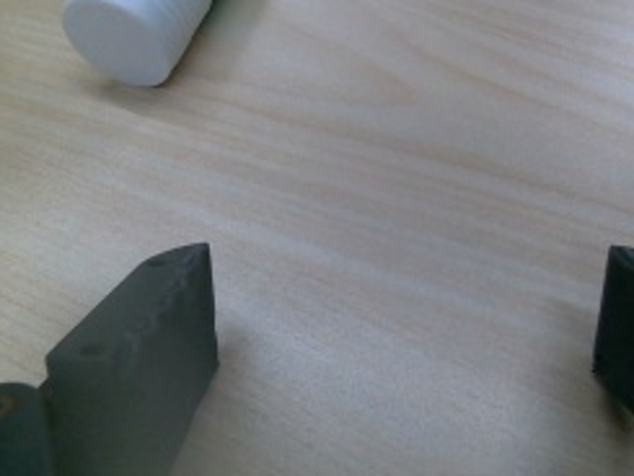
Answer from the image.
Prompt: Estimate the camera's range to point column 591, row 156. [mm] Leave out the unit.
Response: 126

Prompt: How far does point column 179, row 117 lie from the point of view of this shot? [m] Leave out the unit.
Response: 0.139

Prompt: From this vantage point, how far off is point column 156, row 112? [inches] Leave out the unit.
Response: 5.5

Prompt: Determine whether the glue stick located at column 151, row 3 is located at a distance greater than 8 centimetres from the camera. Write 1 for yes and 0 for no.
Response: 1

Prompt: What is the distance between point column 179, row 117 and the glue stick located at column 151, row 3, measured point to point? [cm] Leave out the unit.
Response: 2.6

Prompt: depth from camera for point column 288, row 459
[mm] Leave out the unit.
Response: 98

